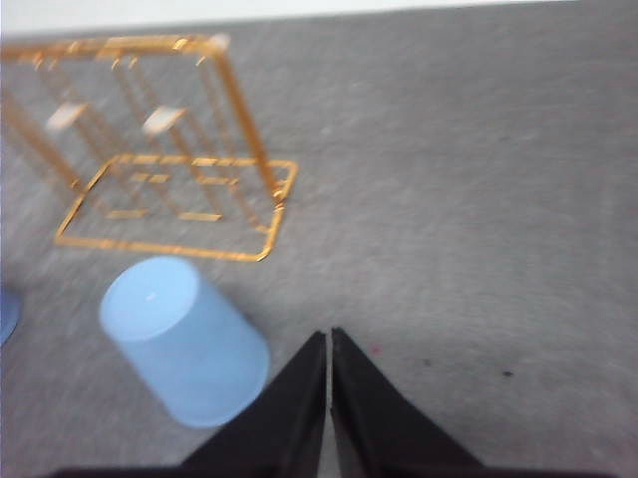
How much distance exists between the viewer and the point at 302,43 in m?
0.635

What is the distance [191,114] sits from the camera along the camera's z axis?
566 mm

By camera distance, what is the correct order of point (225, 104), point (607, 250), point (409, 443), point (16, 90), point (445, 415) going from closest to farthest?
point (409, 443)
point (445, 415)
point (607, 250)
point (225, 104)
point (16, 90)

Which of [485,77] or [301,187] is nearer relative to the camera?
[301,187]

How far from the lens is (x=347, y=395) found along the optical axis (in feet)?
0.294

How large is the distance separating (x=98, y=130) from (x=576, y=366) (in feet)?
1.895

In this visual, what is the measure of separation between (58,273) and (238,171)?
198 mm

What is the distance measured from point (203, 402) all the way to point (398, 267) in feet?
0.592

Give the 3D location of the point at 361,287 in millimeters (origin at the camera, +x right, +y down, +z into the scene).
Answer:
(28, 41, 367)

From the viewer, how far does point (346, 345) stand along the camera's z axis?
115mm

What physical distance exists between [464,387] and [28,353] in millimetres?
349

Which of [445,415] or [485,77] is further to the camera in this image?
[485,77]

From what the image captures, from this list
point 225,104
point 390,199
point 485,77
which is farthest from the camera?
point 225,104

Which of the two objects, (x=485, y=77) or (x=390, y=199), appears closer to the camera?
(x=390, y=199)

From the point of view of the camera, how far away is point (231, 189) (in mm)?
466

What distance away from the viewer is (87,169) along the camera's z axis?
0.527 meters

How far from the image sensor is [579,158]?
0.419 metres

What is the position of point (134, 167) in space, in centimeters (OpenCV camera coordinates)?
(-22.0, -8.0, 51.4)

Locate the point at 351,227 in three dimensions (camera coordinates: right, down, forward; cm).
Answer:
(2.2, -0.9, 40.9)

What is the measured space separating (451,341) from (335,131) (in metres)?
0.270

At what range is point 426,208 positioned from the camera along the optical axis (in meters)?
0.410

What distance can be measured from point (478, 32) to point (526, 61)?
89 millimetres

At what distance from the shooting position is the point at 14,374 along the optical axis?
366 millimetres
